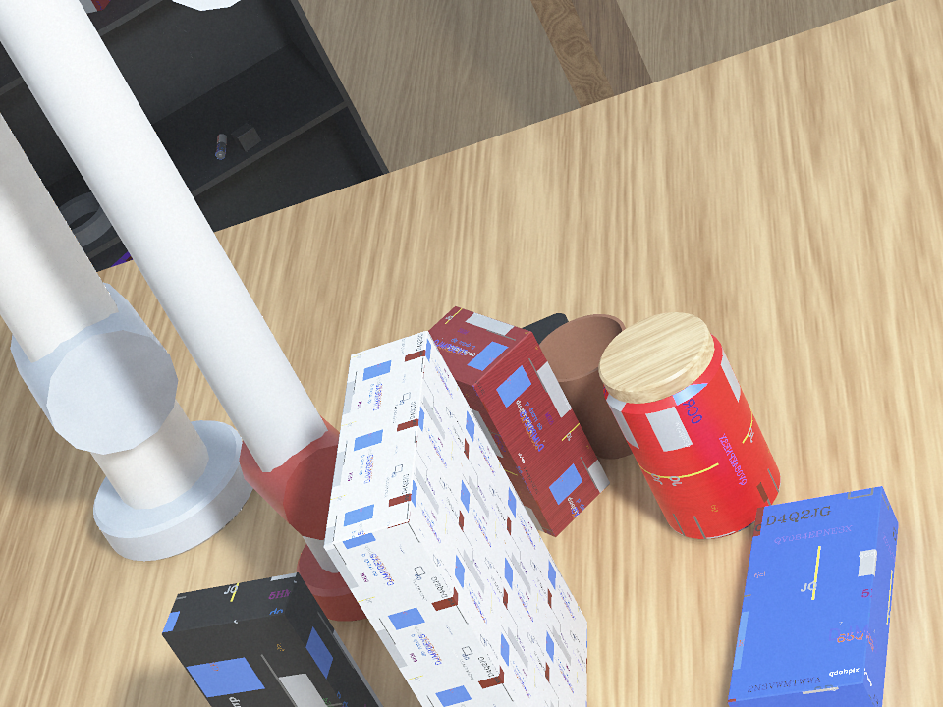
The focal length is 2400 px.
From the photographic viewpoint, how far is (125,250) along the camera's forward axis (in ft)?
12.228

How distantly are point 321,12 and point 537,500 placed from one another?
2.761 metres

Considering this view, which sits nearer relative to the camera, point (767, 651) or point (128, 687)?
point (767, 651)

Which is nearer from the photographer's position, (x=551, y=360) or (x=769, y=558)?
(x=769, y=558)

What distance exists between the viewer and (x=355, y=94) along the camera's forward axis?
410.7 cm

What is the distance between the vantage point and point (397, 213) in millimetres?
2266

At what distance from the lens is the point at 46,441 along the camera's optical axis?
221.0 centimetres

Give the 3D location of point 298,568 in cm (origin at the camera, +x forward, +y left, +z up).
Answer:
(184.3, 13.3, -16.5)

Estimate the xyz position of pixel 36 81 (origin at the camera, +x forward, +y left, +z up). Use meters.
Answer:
(1.568, 0.284, 0.178)

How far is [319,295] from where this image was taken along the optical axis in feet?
7.250

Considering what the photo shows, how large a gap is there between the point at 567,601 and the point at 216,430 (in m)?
0.473

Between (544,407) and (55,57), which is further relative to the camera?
(544,407)

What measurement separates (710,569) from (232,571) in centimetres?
43.2

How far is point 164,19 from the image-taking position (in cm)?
358.6

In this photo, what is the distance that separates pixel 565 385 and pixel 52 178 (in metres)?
1.997

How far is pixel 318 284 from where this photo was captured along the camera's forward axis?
222.5 cm

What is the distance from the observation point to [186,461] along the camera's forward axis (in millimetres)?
1980
